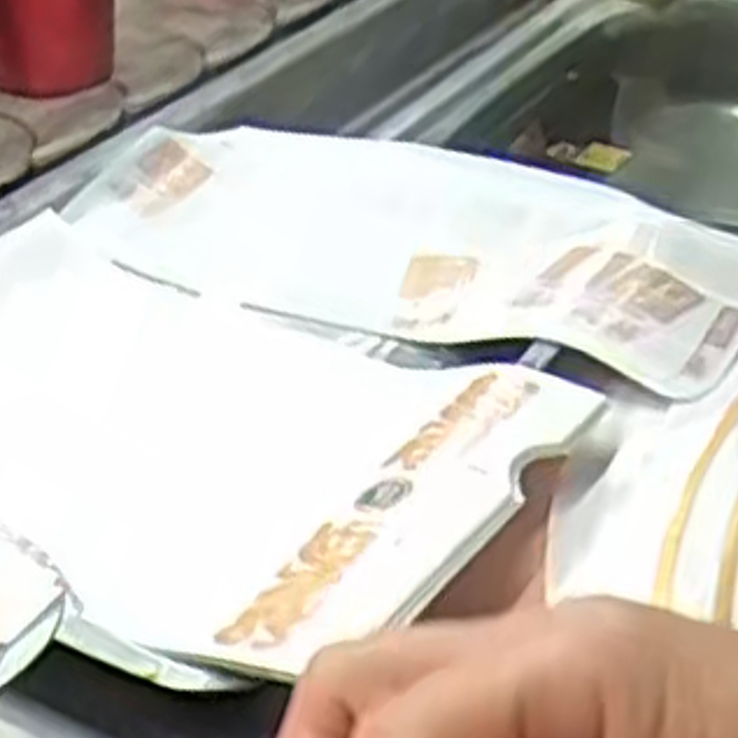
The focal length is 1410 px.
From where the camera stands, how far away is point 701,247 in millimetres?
645

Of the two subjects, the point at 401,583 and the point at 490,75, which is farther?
the point at 490,75

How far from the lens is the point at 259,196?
729mm

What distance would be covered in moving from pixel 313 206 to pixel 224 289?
0.067 m

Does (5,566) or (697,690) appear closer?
(697,690)

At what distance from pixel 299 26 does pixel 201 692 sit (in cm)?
63.6

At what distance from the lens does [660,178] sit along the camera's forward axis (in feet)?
3.511

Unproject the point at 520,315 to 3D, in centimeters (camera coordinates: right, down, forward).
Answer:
(6.5, -2.3, 61.0)

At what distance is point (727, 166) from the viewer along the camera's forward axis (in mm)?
999

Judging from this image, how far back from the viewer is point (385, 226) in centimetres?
67.6

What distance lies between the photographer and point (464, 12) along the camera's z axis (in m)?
0.985

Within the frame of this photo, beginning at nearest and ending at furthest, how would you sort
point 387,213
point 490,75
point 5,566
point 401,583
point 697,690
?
1. point 697,690
2. point 5,566
3. point 401,583
4. point 387,213
5. point 490,75

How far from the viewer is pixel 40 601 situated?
1.311 feet

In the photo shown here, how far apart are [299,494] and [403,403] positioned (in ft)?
0.200

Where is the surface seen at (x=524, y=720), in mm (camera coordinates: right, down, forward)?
(25, 57, 237)

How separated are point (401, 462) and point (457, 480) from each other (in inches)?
0.95

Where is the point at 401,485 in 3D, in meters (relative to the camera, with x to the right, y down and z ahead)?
(0.011, 0.040, 0.496)

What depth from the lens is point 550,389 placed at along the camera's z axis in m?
0.543

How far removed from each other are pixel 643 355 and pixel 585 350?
0.076 feet

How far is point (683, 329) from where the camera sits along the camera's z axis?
594mm

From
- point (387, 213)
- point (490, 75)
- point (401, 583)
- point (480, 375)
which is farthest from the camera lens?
point (490, 75)

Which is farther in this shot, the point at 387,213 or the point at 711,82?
the point at 711,82

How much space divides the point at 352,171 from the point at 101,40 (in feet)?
0.726
